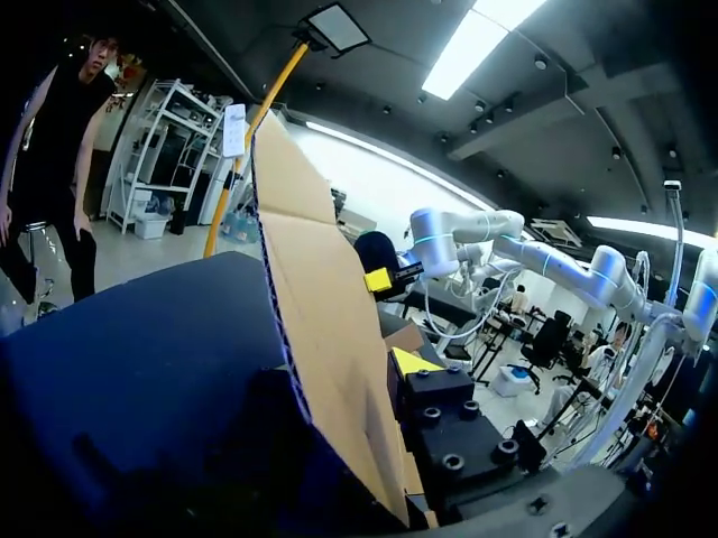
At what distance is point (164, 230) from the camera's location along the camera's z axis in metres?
2.385

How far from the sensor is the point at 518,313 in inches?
171.50

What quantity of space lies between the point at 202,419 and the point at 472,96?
3845mm

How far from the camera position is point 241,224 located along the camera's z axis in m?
3.352

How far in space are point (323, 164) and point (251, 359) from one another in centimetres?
501.0

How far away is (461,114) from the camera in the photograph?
306.6cm

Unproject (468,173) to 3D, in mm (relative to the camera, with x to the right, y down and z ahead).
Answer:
(2276, -1905, 4417)

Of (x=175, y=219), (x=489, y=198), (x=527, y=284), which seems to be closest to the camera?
(x=175, y=219)

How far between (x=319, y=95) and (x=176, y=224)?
370.5cm

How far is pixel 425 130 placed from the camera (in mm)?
4217

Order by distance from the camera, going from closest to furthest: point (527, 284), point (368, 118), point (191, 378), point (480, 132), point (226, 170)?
point (191, 378) → point (480, 132) → point (226, 170) → point (368, 118) → point (527, 284)

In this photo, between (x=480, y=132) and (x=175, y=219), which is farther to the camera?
(x=480, y=132)

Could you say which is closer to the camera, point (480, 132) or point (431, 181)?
point (480, 132)

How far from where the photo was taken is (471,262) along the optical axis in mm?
1487

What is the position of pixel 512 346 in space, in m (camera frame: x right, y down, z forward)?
(3.194, 1.785, 4.049)

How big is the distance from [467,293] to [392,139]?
356.8cm

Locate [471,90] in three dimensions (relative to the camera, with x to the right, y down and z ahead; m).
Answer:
(1.517, -2.370, 2.346)

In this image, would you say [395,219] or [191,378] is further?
[395,219]

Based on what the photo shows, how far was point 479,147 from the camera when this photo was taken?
3.229 meters

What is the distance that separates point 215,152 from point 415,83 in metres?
3.262

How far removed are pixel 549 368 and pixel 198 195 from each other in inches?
228.13

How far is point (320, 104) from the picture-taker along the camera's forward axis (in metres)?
4.050

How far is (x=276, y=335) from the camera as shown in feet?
1.257
